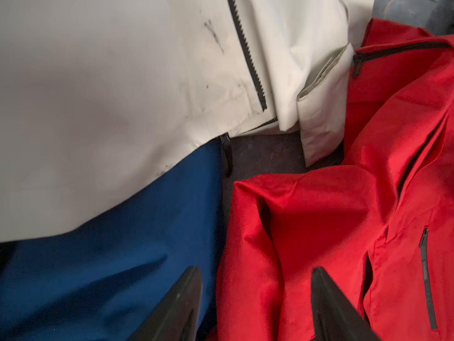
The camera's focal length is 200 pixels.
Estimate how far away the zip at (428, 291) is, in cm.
33.5
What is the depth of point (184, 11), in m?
0.151
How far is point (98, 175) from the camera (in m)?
0.108
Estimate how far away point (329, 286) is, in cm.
7.8
